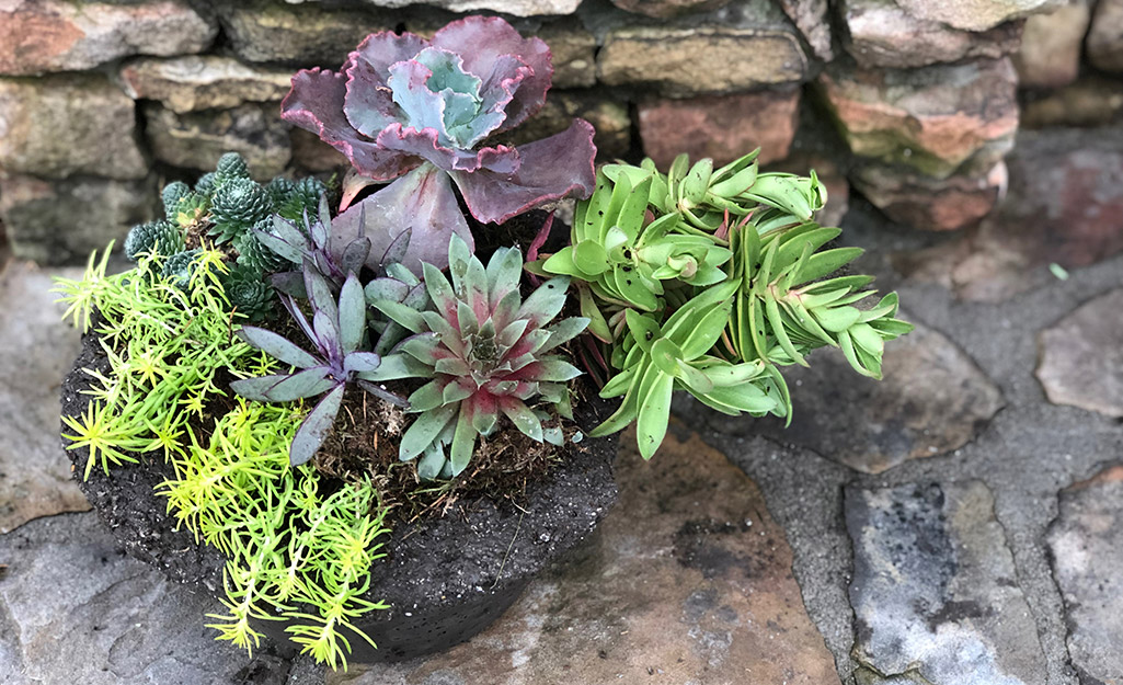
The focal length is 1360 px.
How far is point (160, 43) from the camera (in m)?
0.816
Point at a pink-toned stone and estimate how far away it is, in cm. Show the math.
Position in the image: (927, 112)
Edge pixels: (829, 107), (1017, 117)
Apparent size = √((1017 - 829)² + (117 - 107)²) = 188 px
Actual size ≈ 12.1 cm
Distance = focal length × actual size / apparent size = 1360 × 12.1 / 188 = 87.5 cm
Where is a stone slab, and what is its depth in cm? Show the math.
Position in the image: (650, 594)
Edge pixels: (331, 684), (790, 549)
Apparent size = √((790 - 331)² + (684 - 549)²) = 478 px
Actual size ≈ 26.6 cm
Distance = focal length × actual size / apparent size = 1360 × 26.6 / 478 = 75.7 cm
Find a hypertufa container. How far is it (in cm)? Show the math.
Position in the image: (421, 554)
Edge pixels: (98, 513), (587, 536)
Apparent size = √((587 - 98)² + (536 - 513)²) = 490 px
Actual size ≈ 24.1 cm
Distance = focal length × actual size / apparent size = 1360 × 24.1 / 490 = 66.9 cm
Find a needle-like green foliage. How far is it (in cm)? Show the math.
Position in the image: (224, 458)
Edge pixels: (92, 257), (348, 650)
Apparent size = √((348 - 92)² + (650 - 257)²) = 469 px
Actual size ≈ 23.0 cm
Distance = focal length × actual size / apparent size = 1360 × 23.0 / 469 = 66.7 cm
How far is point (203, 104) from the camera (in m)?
0.841
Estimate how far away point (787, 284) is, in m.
0.691
